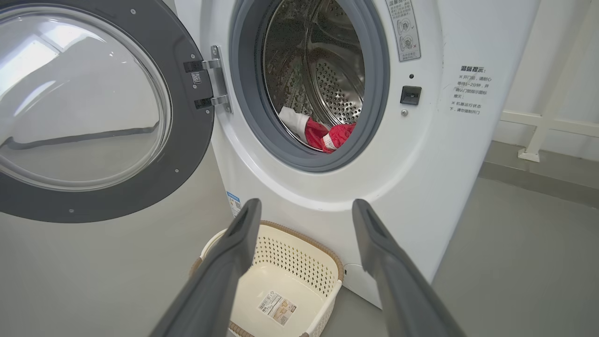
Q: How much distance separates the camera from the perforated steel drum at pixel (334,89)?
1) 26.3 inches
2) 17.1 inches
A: 1
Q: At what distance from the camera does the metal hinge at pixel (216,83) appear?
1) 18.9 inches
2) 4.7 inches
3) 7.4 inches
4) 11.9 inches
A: 1
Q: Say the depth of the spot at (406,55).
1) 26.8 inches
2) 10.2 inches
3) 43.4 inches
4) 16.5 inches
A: 2
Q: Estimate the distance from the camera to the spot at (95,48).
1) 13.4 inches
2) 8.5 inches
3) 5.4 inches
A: 1
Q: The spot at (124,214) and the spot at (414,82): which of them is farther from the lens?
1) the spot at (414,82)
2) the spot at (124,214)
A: 2
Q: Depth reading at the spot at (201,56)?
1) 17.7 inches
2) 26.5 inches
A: 1
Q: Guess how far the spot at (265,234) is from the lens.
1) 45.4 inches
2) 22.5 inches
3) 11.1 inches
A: 2
